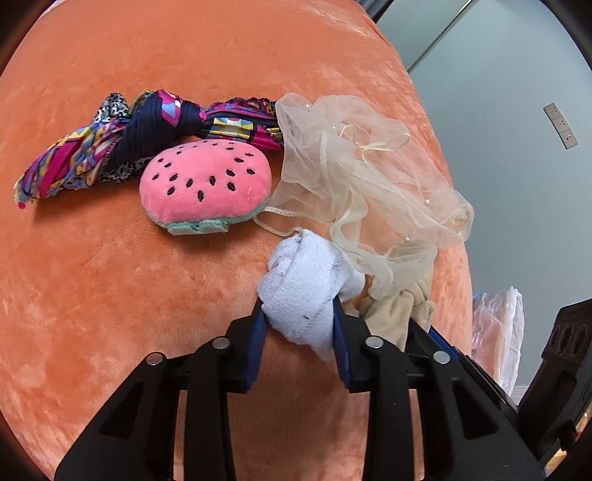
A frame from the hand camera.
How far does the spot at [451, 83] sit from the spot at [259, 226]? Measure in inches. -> about 67.6 inches
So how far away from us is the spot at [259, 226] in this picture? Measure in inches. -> about 5.3 inches
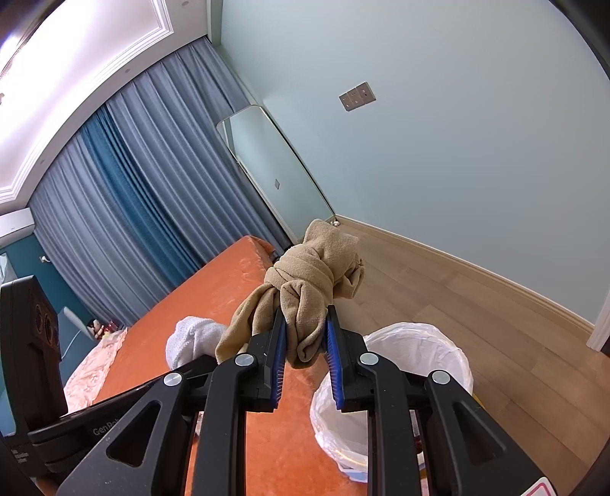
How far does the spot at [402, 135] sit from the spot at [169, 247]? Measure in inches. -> about 79.7 inches
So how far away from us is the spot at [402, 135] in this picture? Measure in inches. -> about 33.2 inches
